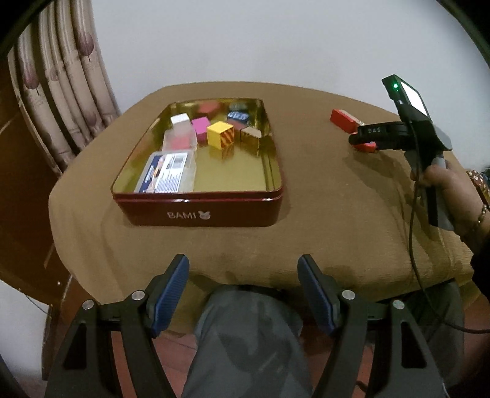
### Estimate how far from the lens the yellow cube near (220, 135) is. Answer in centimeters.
Somewhere near 25.5 cm.

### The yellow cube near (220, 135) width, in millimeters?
About 42 mm across.

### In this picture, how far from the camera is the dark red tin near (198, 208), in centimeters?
About 16.5 cm.

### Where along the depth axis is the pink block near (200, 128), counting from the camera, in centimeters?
Maybe 28.2 cm.

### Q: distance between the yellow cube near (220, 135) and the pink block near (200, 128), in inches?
Just about 2.0 in.

